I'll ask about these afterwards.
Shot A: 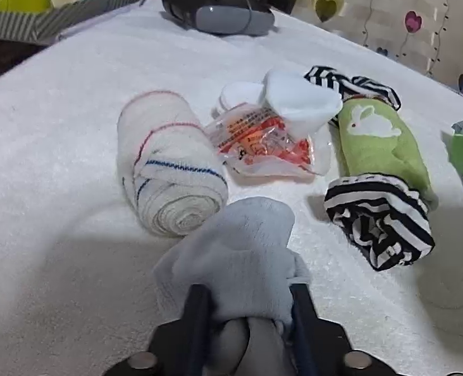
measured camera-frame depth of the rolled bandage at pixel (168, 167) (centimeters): 14.1
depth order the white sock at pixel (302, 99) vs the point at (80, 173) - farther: white sock at pixel (302, 99)
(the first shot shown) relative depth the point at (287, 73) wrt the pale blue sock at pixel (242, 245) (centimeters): 11.4
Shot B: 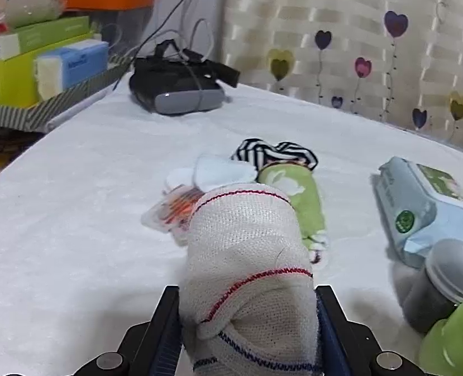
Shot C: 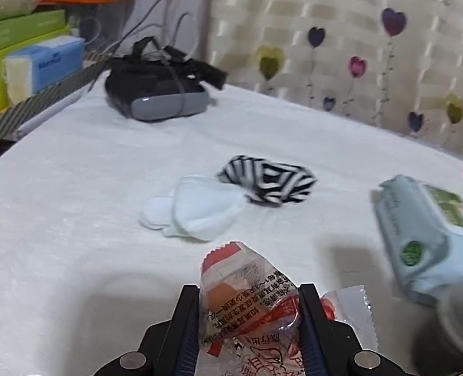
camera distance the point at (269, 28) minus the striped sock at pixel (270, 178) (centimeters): 31.6
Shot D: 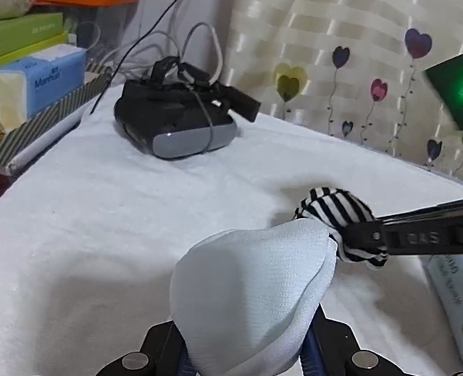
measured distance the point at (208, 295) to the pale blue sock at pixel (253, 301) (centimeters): 1.3
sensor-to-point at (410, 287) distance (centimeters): 29.3
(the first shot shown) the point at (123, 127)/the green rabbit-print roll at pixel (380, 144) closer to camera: point at (123, 127)
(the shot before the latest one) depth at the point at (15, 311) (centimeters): 19.4
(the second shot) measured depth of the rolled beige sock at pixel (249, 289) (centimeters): 9.2
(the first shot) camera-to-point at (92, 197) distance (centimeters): 17.1
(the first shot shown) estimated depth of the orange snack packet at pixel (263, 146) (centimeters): 20.2
